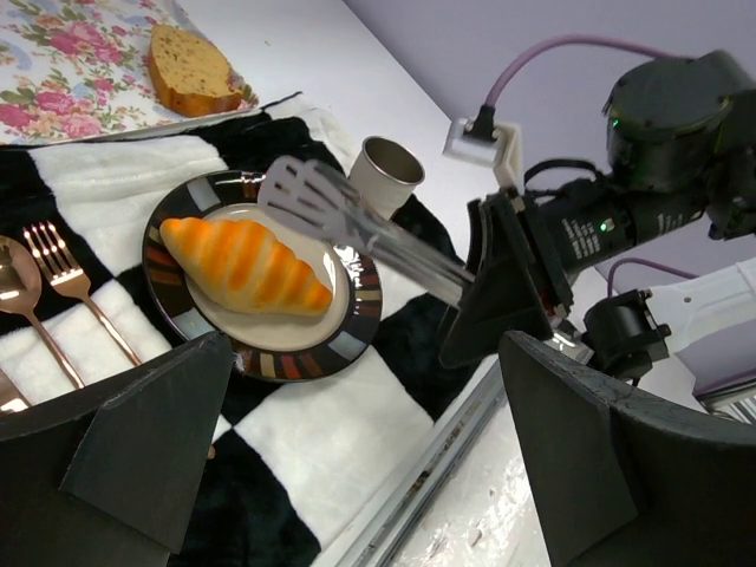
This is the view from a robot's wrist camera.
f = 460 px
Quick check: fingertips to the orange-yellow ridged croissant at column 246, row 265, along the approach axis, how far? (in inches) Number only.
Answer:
6.5
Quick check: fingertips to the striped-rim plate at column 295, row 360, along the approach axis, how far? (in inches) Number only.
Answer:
4.6
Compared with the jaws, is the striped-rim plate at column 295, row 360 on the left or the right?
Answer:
left
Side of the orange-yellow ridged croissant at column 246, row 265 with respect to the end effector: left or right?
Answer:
left
